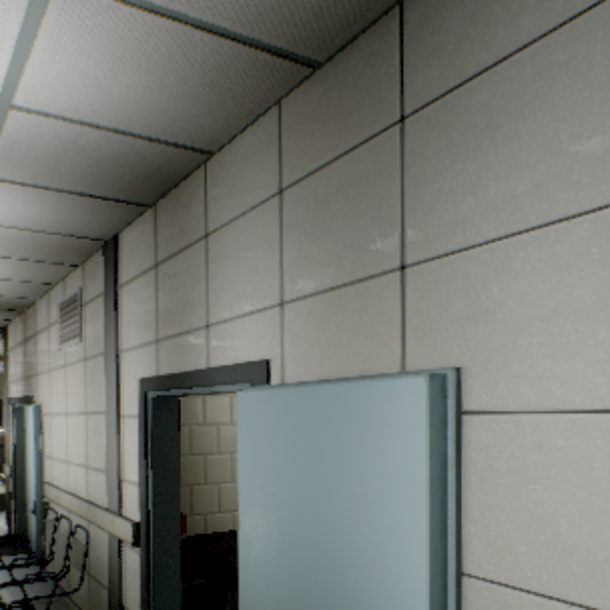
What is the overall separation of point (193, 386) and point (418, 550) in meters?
2.16

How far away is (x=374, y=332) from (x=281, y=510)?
80 cm

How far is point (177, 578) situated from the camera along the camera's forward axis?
4.16 metres

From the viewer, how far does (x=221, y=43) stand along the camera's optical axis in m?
2.57

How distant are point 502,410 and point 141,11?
1.77 meters

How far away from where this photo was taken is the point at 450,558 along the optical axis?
1629 millimetres

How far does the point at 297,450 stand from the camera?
2.36 m

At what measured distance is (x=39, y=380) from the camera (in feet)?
25.5

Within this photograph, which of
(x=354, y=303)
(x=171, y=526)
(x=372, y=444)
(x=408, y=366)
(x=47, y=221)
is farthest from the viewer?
(x=47, y=221)

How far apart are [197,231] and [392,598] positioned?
2.51 meters

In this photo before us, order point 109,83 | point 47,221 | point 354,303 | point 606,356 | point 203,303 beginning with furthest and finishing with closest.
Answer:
point 47,221 > point 203,303 > point 109,83 > point 354,303 > point 606,356

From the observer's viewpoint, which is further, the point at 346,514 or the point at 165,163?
the point at 165,163

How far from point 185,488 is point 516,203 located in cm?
405

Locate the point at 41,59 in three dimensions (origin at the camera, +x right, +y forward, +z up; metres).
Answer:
(-0.99, 2.69, 0.88)

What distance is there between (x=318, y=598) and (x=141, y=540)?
2.49m

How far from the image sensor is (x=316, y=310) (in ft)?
8.67

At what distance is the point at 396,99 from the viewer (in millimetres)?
2328

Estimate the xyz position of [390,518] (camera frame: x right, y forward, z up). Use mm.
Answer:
(252, 1792, -634)

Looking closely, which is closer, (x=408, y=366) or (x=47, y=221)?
(x=408, y=366)

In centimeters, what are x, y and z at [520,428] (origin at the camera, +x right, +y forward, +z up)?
(59, 170, -35)

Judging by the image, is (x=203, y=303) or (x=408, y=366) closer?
(x=408, y=366)

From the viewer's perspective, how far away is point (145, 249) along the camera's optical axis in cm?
454

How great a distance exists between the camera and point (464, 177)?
2006 mm
